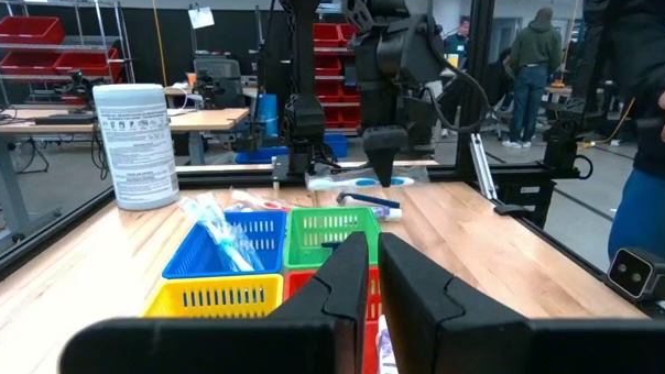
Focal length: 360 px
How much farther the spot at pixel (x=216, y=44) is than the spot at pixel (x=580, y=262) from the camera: 12.0 feet.
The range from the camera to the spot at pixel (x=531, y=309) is 1.2 feet.
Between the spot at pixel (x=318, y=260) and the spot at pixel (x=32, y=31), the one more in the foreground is the spot at pixel (x=318, y=260).
